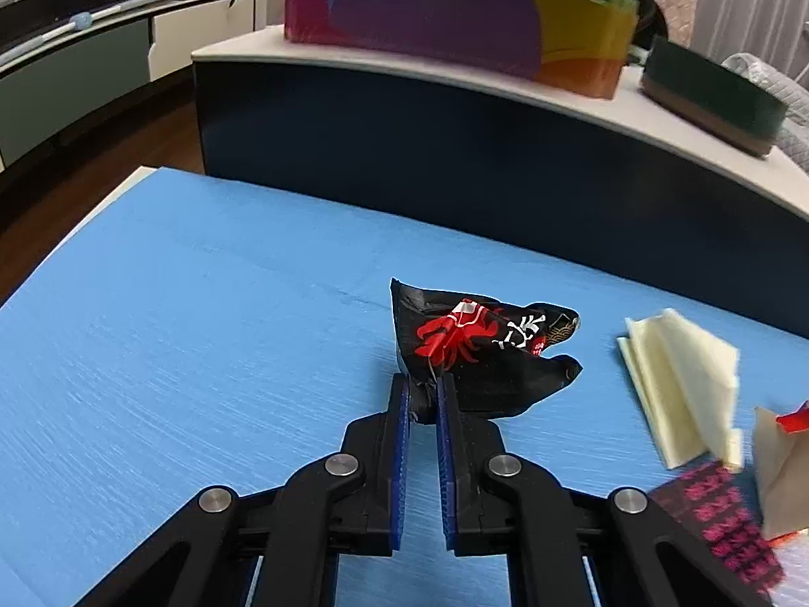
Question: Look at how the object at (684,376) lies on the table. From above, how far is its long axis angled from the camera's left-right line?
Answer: About 82°.

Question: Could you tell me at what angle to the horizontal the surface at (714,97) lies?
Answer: About 85°.

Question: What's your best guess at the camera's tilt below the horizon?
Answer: About 46°.

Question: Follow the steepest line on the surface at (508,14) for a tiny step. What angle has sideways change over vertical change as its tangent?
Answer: About 2°.

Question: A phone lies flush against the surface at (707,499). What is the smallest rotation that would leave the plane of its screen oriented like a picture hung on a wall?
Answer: About 59°.

